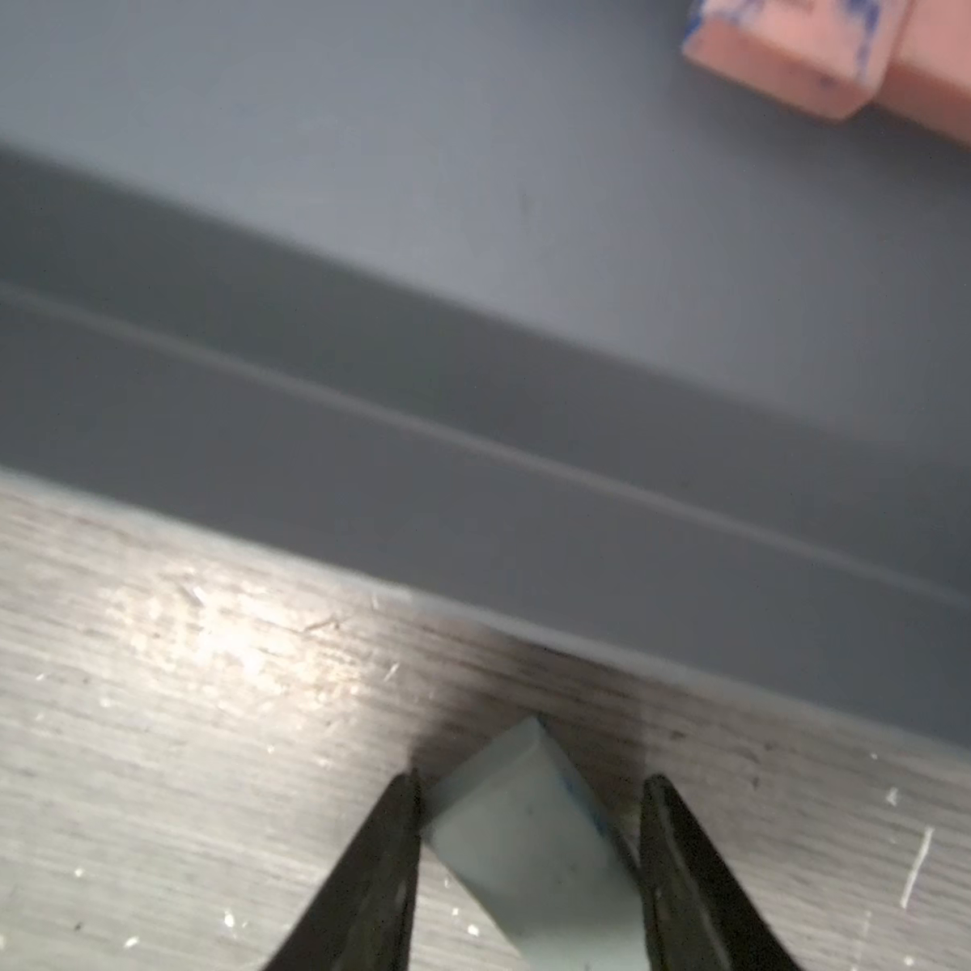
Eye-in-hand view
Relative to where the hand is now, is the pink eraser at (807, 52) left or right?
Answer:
The pink eraser at (807, 52)? right.
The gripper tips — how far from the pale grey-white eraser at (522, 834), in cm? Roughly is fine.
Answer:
1 centimeter away.
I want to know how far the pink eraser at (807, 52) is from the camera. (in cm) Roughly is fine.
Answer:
Roughly 6 centimeters.
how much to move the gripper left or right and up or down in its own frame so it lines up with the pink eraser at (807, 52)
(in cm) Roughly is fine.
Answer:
You'd move 3 centimeters right and 10 centimeters up.
